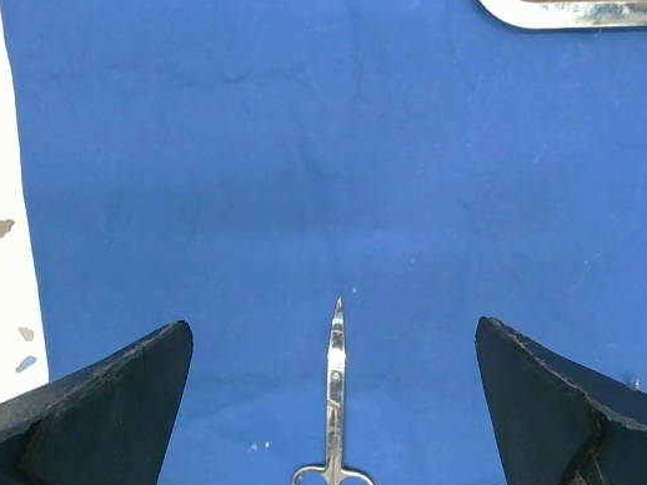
Camera distance of point (440, 258)? Use mm. Return JSON.
=> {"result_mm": 278}
What's the distance to point (9, 101) from the camera position? Use mm. Return JSON.
=> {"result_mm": 282}
What is the distance between the camera and point (455, 236)? Use mm. Return JSON.
=> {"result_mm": 275}
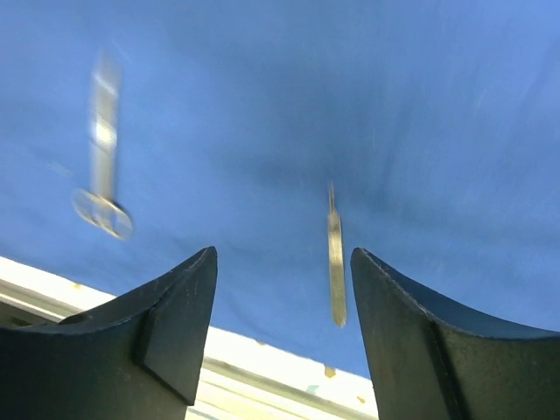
Camera distance of point (490, 17)? Use mm. Return JSON.
=> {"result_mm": 174}
What's the distance to point (311, 315) from the camera position? Use mm. Return JSON.
=> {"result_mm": 271}
What is the distance between the camera and point (353, 370)? Use mm. Return JSON.
=> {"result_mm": 284}
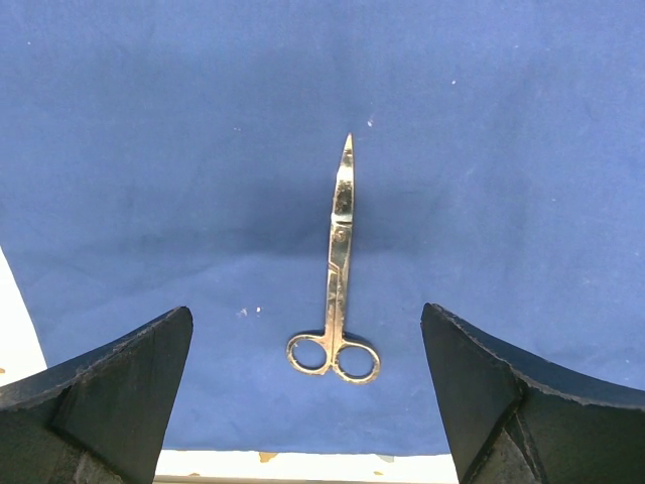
Camera distance of point (259, 173)? Use mm. Return JSON.
=> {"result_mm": 185}
What's the distance to point (34, 143) from the camera position? Use mm. Return JSON.
=> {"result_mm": 182}
What is the distance between the camera and point (105, 363)? Use mm. Return JSON.
=> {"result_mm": 91}
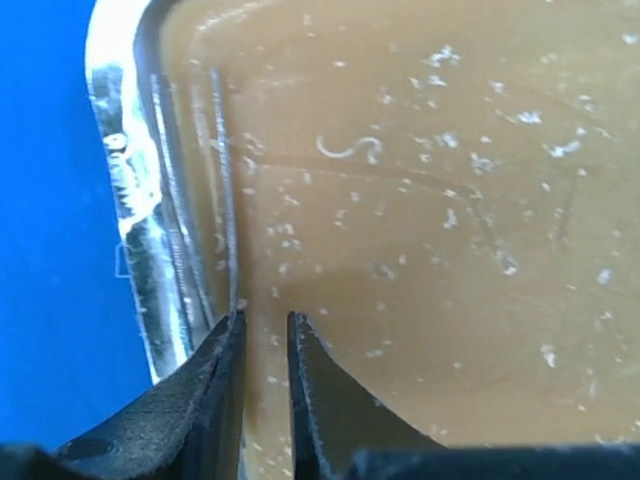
Camera distance of point (508, 350)? Use mm. Return JSON.
=> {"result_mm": 155}
What's the distance to point (258, 220) from the camera position? Use mm. Return JSON.
=> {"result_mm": 158}
What is the distance between the camera and point (32, 108)? Use mm. Return JSON.
=> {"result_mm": 165}
